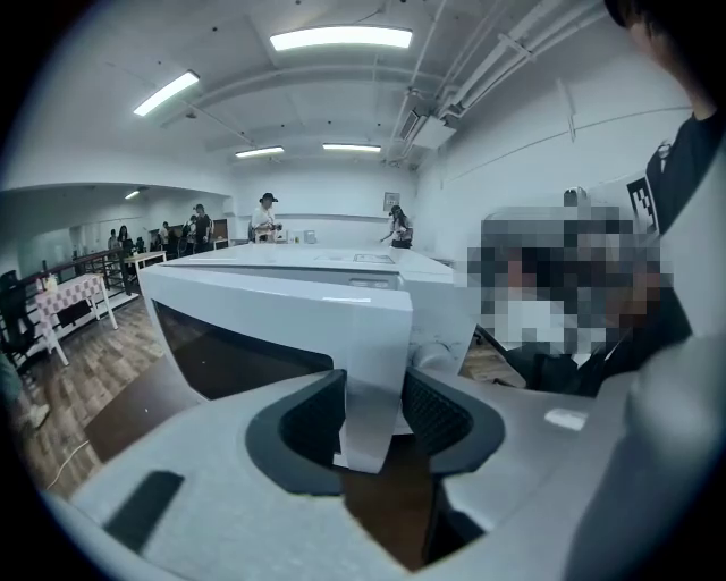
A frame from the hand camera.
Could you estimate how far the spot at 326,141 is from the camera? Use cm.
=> 340.9 centimeters.
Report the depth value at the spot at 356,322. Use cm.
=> Estimated at 7.4 centimeters.
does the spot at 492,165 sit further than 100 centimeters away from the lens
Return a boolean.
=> True
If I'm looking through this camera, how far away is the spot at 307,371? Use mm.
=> Estimated at 85 millimeters.
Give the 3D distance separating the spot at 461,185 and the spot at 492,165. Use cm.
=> Just about 82.2 centimeters.
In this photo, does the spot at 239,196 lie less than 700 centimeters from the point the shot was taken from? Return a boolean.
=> True
